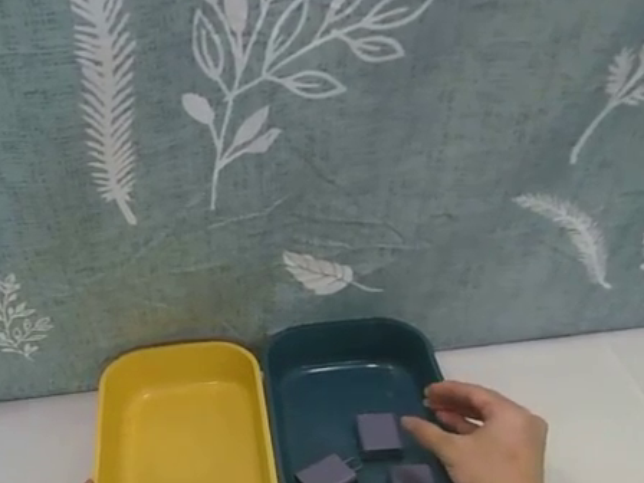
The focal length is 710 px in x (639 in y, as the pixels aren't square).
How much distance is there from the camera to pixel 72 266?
23.42 inches

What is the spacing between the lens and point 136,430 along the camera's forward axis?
2.208ft

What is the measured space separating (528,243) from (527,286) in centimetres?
6.9

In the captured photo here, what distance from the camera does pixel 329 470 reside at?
639mm

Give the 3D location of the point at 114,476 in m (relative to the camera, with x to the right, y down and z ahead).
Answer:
(-0.197, 0.253, 0.645)

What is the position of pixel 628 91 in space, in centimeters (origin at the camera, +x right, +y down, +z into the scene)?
(21.5, -11.6, 61.2)

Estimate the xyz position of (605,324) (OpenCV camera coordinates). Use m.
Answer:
(0.286, 0.100, 0.820)

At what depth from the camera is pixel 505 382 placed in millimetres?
788

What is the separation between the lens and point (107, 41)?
0.47 meters

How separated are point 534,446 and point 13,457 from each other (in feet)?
1.60

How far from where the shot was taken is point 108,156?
527 mm

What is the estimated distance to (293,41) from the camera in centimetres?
53.0

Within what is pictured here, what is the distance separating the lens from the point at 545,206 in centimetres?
67.9

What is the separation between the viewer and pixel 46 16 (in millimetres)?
452

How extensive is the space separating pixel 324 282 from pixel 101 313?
0.710 feet

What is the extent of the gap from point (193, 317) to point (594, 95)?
38.3 cm
